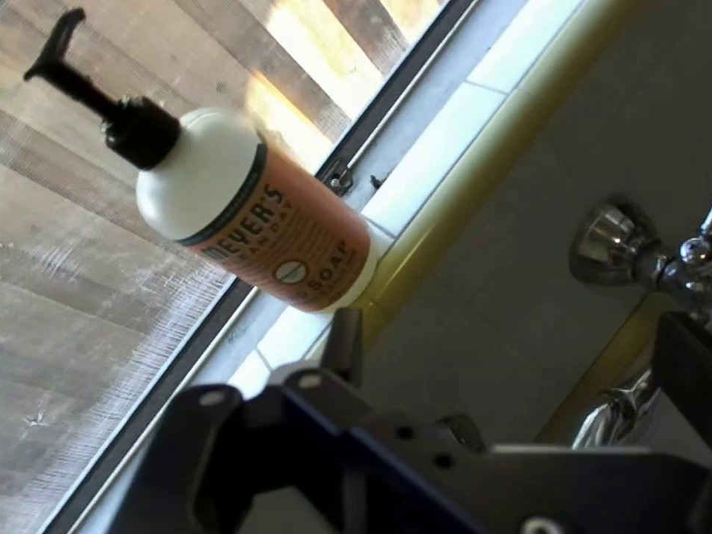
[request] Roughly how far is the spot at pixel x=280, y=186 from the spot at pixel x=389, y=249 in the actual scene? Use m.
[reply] 0.086
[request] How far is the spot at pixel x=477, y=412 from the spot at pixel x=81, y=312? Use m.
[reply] 0.294
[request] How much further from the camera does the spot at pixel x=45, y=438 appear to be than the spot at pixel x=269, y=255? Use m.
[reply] 0.157
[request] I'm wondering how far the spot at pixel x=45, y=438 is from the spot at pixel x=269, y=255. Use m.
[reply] 0.277
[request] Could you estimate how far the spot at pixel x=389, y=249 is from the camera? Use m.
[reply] 0.319
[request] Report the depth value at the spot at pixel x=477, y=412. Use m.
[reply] 0.410
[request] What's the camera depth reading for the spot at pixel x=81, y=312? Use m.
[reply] 0.400
